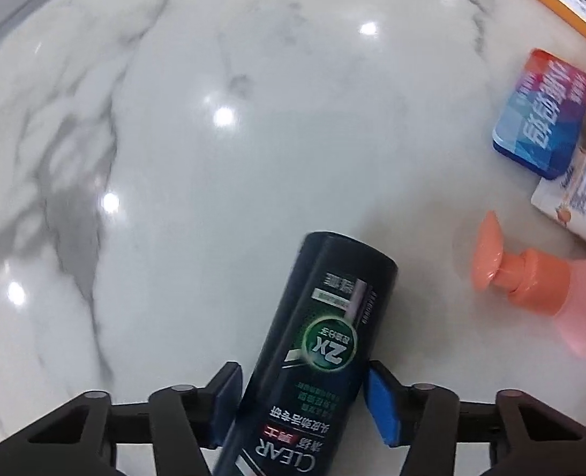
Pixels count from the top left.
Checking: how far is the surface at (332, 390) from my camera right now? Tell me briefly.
It's roughly 129 mm from the lens.
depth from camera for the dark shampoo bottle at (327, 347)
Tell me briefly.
Approximately 132 mm.
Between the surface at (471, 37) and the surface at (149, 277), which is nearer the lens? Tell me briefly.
Should be the surface at (149, 277).
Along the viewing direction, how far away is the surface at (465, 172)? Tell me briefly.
Its depth is about 191 mm.
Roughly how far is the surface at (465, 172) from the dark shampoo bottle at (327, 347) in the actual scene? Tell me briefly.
Best guess: 121 mm.
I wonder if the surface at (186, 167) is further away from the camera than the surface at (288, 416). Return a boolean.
true
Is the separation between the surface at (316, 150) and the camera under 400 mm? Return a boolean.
true
